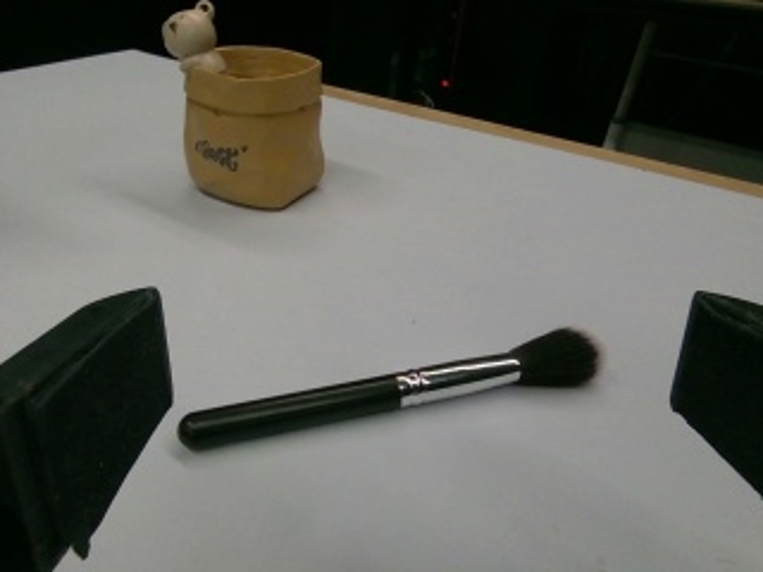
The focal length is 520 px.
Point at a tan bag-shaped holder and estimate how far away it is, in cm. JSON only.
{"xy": [253, 106], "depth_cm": 27.1}
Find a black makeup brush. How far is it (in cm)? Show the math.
Pixel: (554, 363)
Edge pixels: (180, 423), (598, 352)
Size in pixels = sqrt((598 - 180)^2 + (423 - 352)^2) = 424 px
Physical size: about 14.8 cm
Depth = focal length * physical size / size in pixels = 520 * 14.8 / 424 = 18.2 cm
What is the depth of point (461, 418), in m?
0.18
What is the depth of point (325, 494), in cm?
15.9
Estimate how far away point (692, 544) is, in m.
0.15
